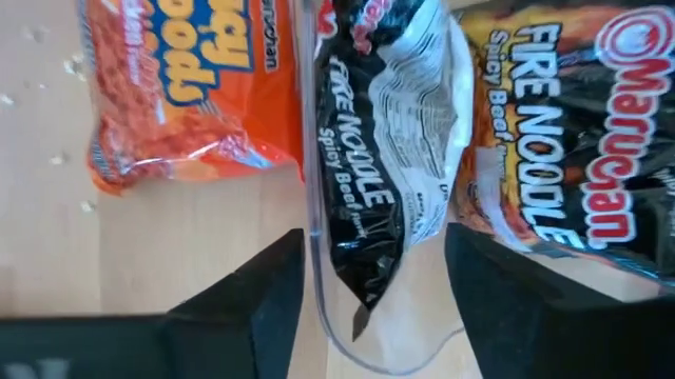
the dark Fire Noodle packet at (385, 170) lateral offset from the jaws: 0.008 m right
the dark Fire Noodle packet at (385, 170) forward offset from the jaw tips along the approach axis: 0.033 m
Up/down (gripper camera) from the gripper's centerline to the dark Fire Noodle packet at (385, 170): up
